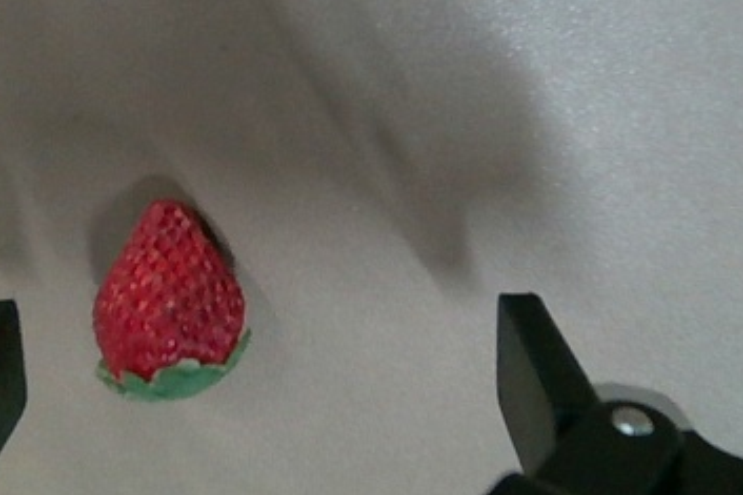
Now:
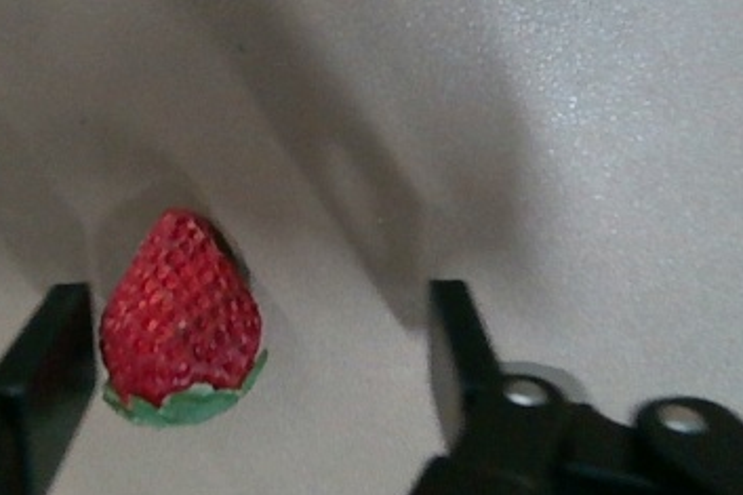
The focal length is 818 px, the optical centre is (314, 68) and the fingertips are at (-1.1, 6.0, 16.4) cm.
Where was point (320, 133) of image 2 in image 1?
[302, 126]
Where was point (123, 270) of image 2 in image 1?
[115, 255]
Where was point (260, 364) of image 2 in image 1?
[244, 342]
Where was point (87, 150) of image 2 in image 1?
[81, 145]
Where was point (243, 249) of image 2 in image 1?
[228, 235]
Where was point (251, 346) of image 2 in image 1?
[235, 325]
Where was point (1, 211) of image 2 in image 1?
out of view
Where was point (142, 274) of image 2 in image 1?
[132, 259]
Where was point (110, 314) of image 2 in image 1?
[103, 297]
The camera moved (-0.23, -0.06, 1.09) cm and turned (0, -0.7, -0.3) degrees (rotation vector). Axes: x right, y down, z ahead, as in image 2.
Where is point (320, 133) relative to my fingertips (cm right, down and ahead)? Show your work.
Same point in image 1: (302, 126)
Lens distortion: small
Without the rotation = (302, 126) rotated by (0, 0.7, 0.3) degrees = (312, 126)
Parallax in x = 312 - 320 = -8 px, too small to triangulate
Depth by eye ≈ 14.7 cm
Right of the camera = (x - centre x) · depth / focal length = (320 - 314) · 14.7 / 818 = 0.1 cm
Down from the camera = (y - centre y) · depth / focal length = (133 - 68) · 14.7 / 818 = 1.2 cm
Offset = (right, down, depth) - fingertips = (0.1, 1.2, 14.7) - (-1.1, 6.0, 16.4) = (1.2, -4.8, -1.7) cm
Is that point where the fingertips would close? no
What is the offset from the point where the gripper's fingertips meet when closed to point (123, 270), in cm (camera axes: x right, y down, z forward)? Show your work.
Same point in image 1: (115, 255)
Lens distortion: small
Without the rotation = (115, 255) rotated by (0, 0.7, 0.3) degrees = (125, 253)
Parallax in y = 253 - 270 = -17 px
Pixels from centre = 253 - 68 = 185 px
Depth = (focal length · move down - pixels from centre · move ahead) / parallax = (818 · (-0.06) - 185 · 1.09) / (-17) = (-49.08 - 201.65) / (-17) = -250.73 / (-17) = 14.7 cm
Right of the camera = (x - centre x) · depth / focal length = (123 - 314) · 14.7 / 818 = -3.4 cm
Down from the camera = (y - centre y) · depth / focal length = (270 - 68) · 14.7 / 818 = 3.6 cm
Offset = (right, down, depth) - fingertips = (-3.4, 3.6, 14.7) - (-1.1, 6.0, 16.4) = (-2.3, -2.4, -1.7) cm
Is that point where the fingertips would close? no
